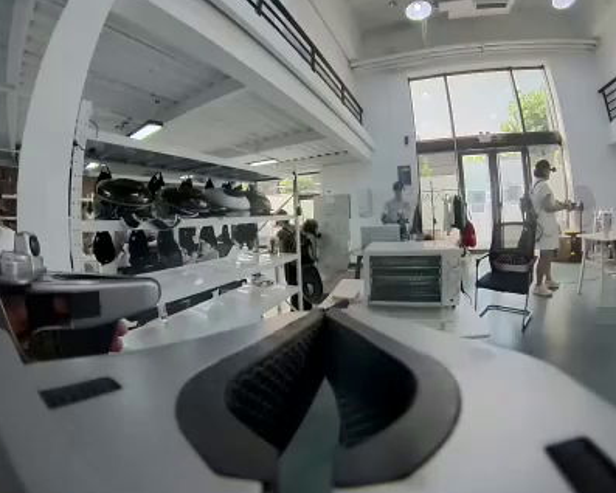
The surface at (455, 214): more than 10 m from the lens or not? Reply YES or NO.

NO

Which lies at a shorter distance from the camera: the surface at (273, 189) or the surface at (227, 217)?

The surface at (227, 217)

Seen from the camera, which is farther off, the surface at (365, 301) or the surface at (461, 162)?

The surface at (461, 162)

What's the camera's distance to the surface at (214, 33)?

About 1.2 m

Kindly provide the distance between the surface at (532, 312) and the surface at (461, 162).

About 3.8 m

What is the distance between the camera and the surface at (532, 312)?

About 2.1 m

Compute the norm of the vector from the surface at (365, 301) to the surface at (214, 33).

About 2.1 m

